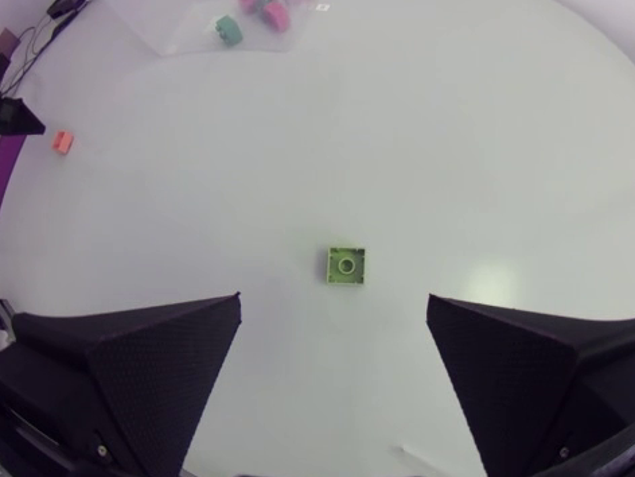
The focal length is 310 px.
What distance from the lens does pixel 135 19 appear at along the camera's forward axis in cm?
27.3

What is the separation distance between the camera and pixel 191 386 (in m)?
0.072

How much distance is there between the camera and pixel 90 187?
33.5 cm

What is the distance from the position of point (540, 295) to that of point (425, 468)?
0.678 feet

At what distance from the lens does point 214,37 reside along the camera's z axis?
31.9cm

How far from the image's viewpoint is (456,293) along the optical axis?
25.7cm

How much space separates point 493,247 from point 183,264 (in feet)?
1.012

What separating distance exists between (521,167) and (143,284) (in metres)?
0.430

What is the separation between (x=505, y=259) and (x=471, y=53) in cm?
26.3

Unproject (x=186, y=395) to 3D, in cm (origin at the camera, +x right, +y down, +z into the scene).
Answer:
(-3.5, 4.2, 6.9)

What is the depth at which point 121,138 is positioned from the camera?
0.343 m

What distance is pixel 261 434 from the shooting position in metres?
0.252

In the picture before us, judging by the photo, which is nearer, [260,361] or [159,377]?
[159,377]

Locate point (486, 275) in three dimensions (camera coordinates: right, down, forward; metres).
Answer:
(0.158, 0.036, 0.255)

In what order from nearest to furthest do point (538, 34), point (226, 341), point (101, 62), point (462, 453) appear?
point (226, 341)
point (462, 453)
point (538, 34)
point (101, 62)

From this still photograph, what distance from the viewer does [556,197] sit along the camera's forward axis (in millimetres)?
257

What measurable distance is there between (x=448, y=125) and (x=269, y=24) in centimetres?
23.6

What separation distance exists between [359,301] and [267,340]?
9.3cm

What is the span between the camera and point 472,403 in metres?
0.070

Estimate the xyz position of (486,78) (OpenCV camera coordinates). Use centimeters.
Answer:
(20.3, -19.3, 29.3)

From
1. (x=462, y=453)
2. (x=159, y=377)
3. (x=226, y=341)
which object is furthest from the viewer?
(x=462, y=453)

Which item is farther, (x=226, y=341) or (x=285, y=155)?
(x=285, y=155)

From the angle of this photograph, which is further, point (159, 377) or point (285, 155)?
point (285, 155)
